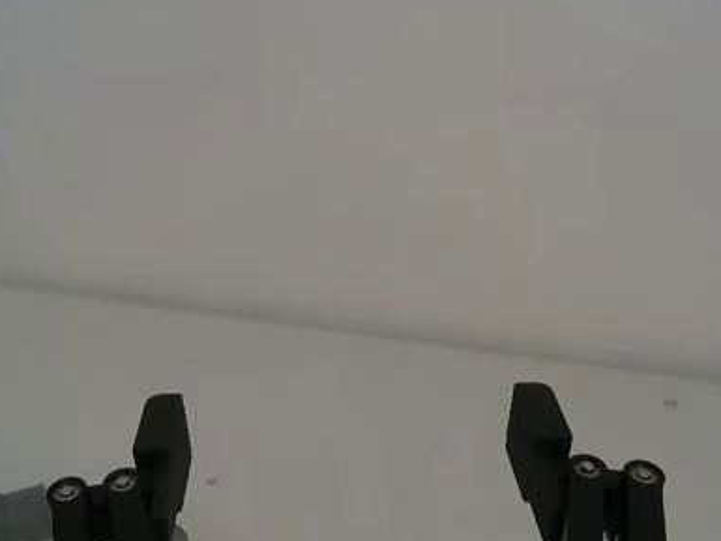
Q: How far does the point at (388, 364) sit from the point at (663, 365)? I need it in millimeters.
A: 183 millimeters
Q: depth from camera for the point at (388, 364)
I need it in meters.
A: 0.450 meters
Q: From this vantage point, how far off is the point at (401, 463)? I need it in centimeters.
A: 36.8 centimeters
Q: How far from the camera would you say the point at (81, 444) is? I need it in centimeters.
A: 35.9 centimeters
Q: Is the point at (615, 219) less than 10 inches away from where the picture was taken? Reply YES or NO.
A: NO
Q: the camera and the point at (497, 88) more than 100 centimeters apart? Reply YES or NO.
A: NO
